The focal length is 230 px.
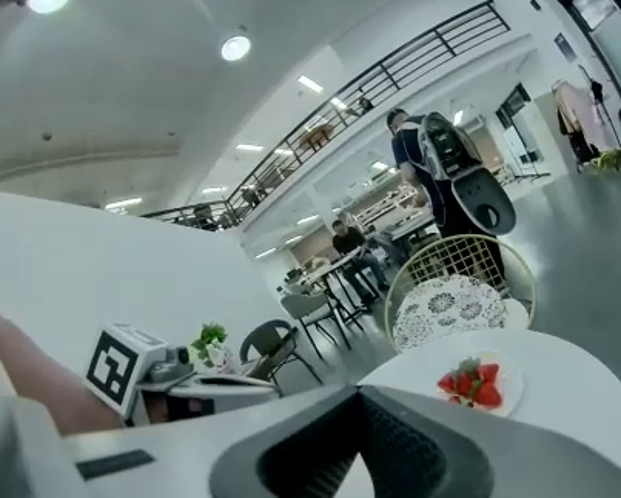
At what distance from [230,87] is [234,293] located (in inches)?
158.59

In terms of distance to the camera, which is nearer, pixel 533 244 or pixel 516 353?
pixel 516 353

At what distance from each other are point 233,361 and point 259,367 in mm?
147

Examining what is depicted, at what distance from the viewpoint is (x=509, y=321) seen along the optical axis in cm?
50.2

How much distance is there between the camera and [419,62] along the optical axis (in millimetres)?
3474

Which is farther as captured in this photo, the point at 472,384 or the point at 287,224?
the point at 287,224

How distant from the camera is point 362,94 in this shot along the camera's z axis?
4100 millimetres

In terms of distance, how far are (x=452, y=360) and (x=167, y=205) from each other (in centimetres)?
737.4

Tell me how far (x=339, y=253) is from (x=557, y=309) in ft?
8.402

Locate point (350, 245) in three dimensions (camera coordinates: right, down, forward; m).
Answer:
(0.553, -0.049, 3.233)

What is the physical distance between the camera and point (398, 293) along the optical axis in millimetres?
899

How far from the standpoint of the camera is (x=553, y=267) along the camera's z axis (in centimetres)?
124.4

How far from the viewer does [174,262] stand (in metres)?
3.017

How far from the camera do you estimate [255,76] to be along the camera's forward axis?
13.963 feet

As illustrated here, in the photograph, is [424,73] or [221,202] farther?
[221,202]

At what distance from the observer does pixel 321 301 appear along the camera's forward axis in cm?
219.9

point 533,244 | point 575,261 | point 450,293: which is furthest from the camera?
point 533,244

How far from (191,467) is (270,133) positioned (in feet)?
19.845

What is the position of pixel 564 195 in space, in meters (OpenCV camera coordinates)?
(3.490, -0.914, 2.080)

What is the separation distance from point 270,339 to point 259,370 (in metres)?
1.163

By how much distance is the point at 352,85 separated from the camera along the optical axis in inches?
165.26

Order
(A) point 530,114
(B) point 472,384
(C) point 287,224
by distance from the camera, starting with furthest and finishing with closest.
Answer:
(C) point 287,224 → (A) point 530,114 → (B) point 472,384

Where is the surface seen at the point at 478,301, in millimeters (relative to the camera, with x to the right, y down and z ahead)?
(575, 175, 656)
